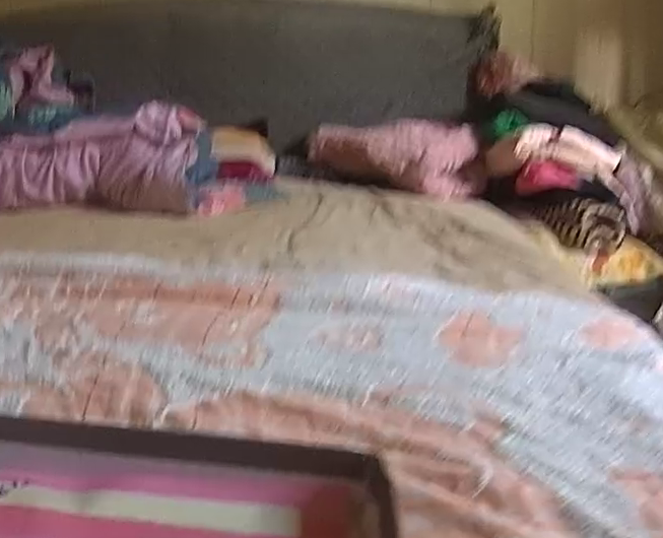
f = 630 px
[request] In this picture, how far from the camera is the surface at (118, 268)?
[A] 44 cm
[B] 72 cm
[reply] B
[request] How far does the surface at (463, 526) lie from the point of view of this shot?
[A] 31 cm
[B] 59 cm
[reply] A
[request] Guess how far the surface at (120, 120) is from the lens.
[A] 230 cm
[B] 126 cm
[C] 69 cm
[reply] B
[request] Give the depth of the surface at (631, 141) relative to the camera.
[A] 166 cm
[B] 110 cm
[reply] A
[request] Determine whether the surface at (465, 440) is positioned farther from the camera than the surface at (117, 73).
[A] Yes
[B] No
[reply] B
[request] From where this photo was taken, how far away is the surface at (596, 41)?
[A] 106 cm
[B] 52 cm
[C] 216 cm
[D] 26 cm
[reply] C
